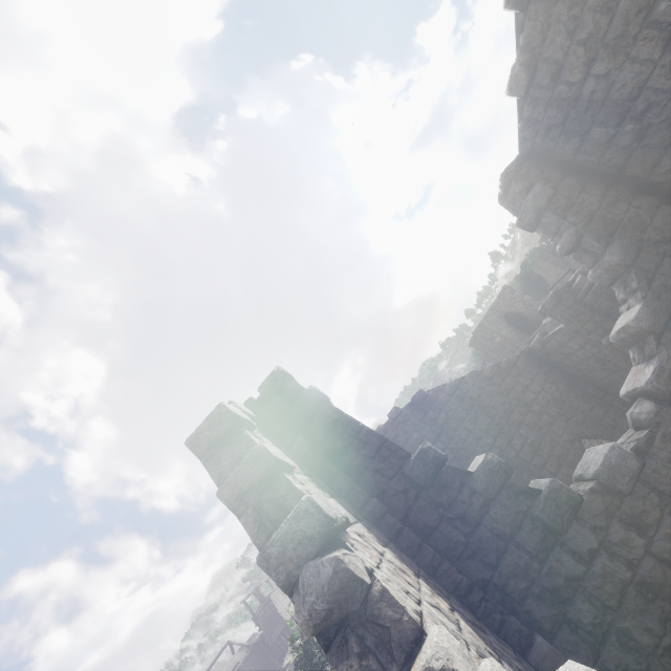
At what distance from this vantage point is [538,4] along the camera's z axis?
5988mm

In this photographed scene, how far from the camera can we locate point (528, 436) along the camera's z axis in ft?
45.5

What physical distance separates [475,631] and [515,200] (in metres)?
8.41

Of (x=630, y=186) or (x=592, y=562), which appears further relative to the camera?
(x=630, y=186)

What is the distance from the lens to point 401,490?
575cm

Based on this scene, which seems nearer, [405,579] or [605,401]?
[405,579]

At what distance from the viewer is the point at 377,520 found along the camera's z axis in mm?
5355

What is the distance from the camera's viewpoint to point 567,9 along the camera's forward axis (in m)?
5.81

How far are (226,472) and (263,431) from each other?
177 cm

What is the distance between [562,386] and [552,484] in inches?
440

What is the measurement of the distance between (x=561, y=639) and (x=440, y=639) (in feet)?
12.8

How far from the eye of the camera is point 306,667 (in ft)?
62.5

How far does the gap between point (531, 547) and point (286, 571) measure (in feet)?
13.4

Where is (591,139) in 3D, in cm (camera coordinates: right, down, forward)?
(542, -413, 709)

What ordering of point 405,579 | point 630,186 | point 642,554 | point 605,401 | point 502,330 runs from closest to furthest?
point 405,579 → point 642,554 → point 630,186 → point 605,401 → point 502,330

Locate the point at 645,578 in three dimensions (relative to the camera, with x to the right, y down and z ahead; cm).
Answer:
(430, 337, 466)

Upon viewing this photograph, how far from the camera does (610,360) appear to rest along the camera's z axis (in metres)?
12.1

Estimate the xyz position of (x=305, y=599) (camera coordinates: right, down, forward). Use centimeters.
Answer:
(-24, 212, 270)

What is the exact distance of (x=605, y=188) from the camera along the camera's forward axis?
24.4 ft

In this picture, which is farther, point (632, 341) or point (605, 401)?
point (605, 401)

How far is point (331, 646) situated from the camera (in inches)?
103

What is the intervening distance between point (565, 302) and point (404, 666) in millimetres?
11373

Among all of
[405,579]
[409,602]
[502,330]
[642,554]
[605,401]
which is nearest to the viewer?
[409,602]
